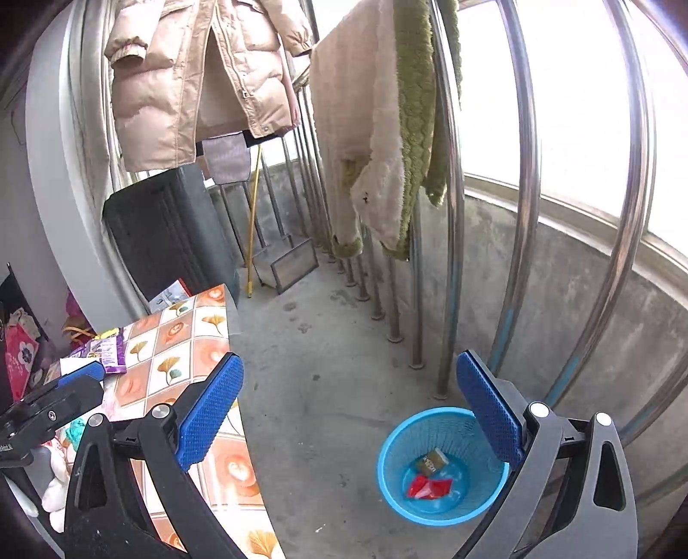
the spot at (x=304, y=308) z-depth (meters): 1.183
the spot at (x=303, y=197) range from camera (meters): 1.659
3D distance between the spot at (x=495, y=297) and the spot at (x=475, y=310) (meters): 0.090
